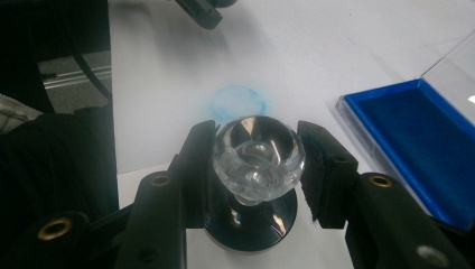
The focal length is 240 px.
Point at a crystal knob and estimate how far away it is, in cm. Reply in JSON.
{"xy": [244, 154], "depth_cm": 9.0}
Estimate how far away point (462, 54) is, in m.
0.272
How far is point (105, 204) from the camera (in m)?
0.216
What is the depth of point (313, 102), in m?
0.223
